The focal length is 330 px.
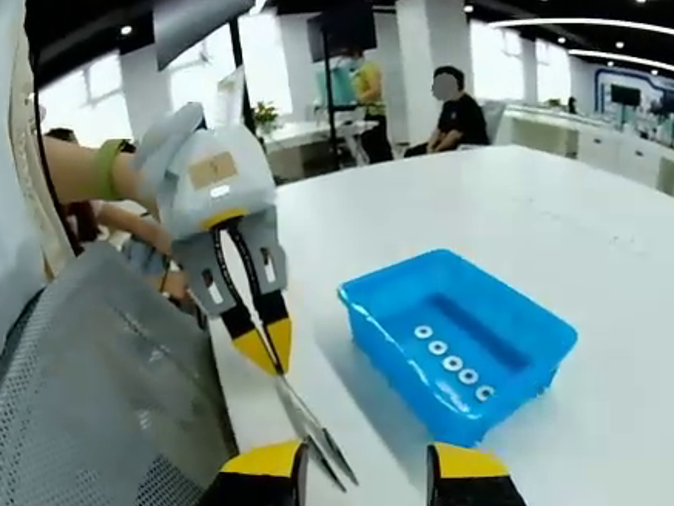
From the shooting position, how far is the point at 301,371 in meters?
0.267

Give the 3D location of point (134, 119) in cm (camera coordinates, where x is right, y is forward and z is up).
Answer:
(-257.6, 332.0, 174.6)

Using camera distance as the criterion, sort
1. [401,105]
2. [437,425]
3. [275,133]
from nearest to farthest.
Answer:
1. [437,425]
2. [275,133]
3. [401,105]

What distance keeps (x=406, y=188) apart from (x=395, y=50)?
439.8 centimetres

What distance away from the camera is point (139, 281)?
11.27 inches

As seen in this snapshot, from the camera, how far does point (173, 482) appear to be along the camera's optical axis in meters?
0.170

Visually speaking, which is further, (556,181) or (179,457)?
(556,181)

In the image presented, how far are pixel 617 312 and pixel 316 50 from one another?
6.924ft

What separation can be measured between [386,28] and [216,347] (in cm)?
494.2

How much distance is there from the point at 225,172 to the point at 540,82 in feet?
21.581

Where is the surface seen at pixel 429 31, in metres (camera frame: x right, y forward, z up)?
(0.988, 3.033, 2.601)

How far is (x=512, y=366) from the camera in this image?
0.742 ft

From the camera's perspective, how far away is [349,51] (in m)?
1.631

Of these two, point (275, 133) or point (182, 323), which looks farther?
point (275, 133)

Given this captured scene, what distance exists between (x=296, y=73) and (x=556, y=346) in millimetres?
4495

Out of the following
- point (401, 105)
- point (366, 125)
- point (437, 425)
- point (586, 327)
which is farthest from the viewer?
point (401, 105)

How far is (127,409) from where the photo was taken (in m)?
0.191

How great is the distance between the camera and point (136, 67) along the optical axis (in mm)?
3064

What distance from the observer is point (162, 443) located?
0.193 meters

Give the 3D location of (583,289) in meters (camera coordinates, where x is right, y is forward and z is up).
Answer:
(0.287, 0.300, -0.035)

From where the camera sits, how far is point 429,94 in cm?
350.7

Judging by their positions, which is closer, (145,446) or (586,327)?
(145,446)

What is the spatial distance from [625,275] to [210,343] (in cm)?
52.3
